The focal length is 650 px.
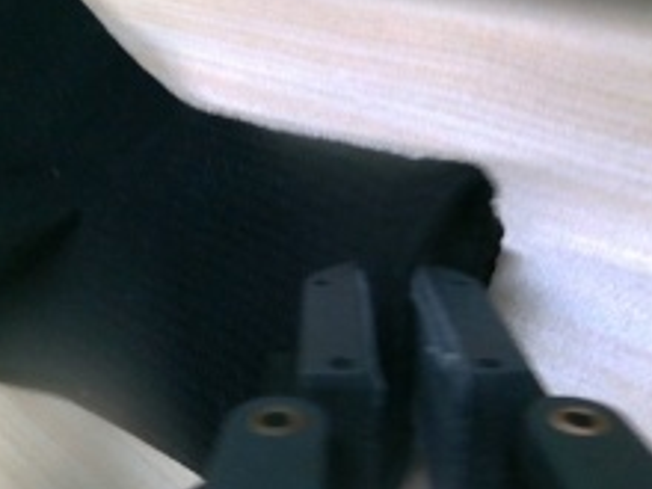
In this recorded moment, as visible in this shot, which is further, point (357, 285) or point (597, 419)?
point (357, 285)

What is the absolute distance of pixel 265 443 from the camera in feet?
0.211

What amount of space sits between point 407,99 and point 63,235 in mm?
98

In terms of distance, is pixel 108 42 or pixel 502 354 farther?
pixel 108 42

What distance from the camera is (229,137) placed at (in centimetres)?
16.8

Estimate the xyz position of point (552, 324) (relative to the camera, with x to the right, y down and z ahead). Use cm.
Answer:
(4.3, 1.5, 12.1)

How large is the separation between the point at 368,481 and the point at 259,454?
0.018 meters

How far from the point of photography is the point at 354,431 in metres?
0.074

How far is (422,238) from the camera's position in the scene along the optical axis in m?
0.109

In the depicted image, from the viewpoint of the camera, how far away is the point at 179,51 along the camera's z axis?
0.193 m

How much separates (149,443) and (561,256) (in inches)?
3.72

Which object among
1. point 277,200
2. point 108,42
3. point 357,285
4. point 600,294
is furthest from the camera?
point 108,42

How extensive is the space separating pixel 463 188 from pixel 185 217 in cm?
7.5

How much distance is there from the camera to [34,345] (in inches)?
6.41

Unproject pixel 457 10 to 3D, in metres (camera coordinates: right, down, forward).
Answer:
(0.032, -0.056, 0.157)

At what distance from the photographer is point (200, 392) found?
0.124 m

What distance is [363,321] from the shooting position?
0.087 m

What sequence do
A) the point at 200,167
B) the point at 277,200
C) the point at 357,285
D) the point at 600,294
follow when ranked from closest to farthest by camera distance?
the point at 357,285, the point at 600,294, the point at 277,200, the point at 200,167

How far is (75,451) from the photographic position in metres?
0.154

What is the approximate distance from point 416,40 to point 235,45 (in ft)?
0.178

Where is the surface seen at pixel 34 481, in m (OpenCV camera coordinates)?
(-0.072, 0.058, 0.156)

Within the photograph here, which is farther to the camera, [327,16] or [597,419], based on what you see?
[327,16]
